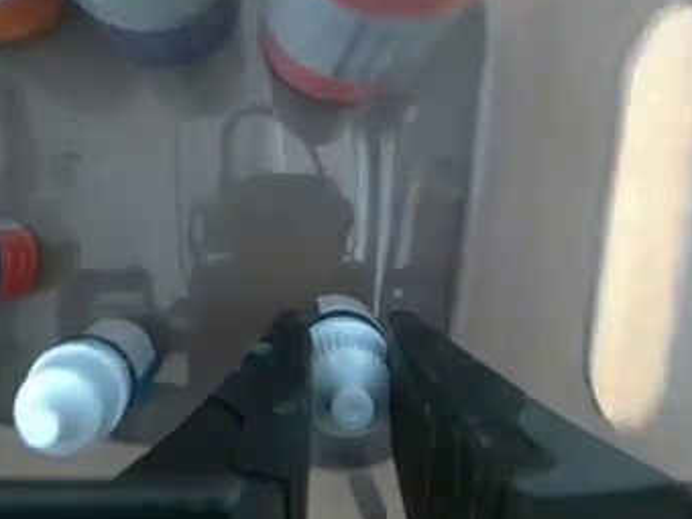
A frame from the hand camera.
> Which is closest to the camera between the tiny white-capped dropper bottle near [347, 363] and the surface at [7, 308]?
That would be the tiny white-capped dropper bottle near [347, 363].
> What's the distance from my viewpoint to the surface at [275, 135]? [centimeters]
I'd say 14.9 cm.
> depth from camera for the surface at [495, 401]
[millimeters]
Roughly 80 mm from the viewpoint.
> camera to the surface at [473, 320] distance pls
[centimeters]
16.0 cm, roughly.
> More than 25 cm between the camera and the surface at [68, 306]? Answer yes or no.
no
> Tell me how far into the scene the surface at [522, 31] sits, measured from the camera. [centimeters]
Roughly 15.9 cm.
